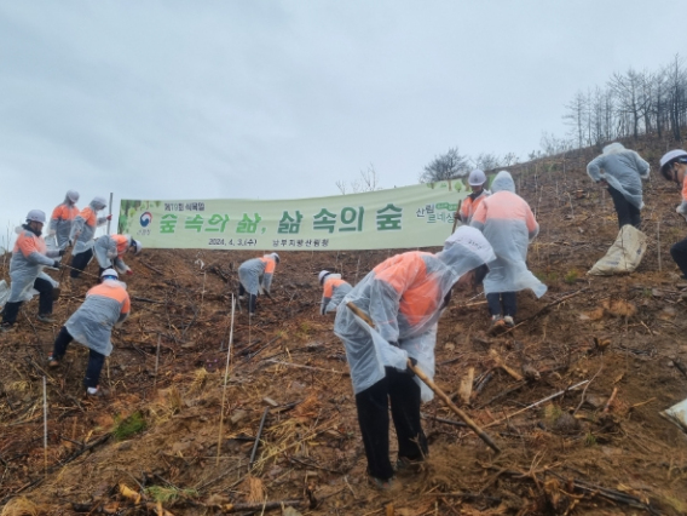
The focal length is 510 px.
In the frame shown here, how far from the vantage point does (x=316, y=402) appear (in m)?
4.12

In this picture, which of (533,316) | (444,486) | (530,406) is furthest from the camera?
(533,316)

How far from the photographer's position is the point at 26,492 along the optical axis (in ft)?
12.2

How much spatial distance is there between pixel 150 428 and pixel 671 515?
367 centimetres

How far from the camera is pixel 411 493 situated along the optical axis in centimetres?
278

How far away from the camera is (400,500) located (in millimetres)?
2731

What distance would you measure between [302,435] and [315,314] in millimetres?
4062

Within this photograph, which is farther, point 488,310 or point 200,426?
point 488,310

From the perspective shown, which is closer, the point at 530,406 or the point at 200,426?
the point at 530,406

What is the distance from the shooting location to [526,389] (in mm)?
3765

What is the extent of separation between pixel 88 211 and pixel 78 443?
19.5 ft

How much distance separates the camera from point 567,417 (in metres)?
3.20

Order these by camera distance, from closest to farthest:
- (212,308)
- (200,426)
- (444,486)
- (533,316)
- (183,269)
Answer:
(444,486) < (200,426) < (533,316) < (212,308) < (183,269)

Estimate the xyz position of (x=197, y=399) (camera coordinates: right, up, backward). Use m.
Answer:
(-1.31, -1.27, -4.62)

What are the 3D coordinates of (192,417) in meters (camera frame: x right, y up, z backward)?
(-1.23, -1.30, -4.21)

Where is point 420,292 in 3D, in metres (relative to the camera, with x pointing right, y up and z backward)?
(0.45, -0.20, -2.99)

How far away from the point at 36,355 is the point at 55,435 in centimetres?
183

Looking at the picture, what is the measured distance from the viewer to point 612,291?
17.0 ft

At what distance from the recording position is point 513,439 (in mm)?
3134

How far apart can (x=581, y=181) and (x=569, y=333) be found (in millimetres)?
7067

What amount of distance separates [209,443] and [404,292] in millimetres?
1920

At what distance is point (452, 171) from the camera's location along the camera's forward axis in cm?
1620

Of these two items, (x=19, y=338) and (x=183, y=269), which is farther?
(x=183, y=269)
